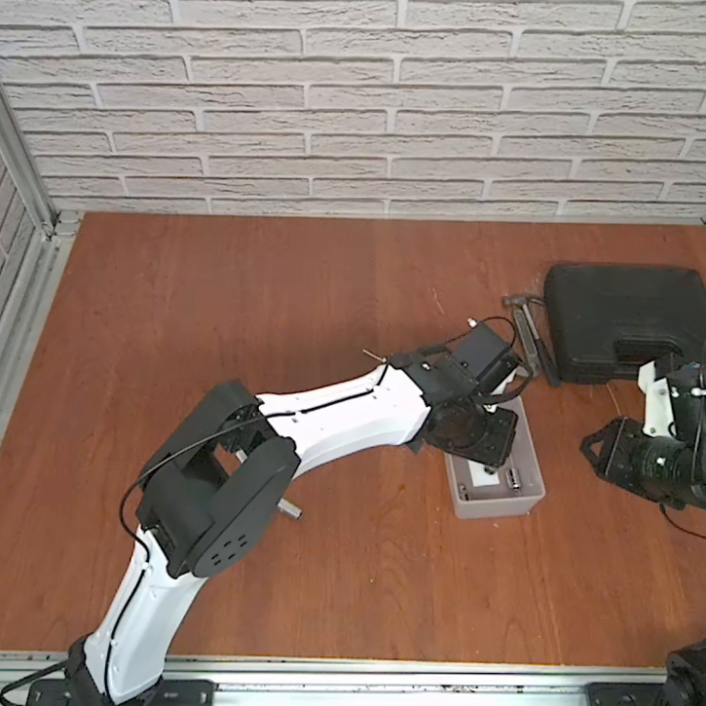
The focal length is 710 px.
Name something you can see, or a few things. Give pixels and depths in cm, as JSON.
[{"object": "black plastic tool case", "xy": [592, 310], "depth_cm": 105.2}]
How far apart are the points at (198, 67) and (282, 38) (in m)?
0.137
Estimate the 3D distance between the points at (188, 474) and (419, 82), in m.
0.731
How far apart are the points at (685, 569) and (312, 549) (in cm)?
45.8
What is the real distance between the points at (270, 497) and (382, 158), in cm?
76.2
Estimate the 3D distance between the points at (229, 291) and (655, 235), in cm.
73.8
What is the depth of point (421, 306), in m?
1.117
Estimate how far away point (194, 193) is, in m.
1.229
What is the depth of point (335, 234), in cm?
121.4
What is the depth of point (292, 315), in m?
1.106
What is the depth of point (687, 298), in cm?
106.5
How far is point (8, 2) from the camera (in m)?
0.966
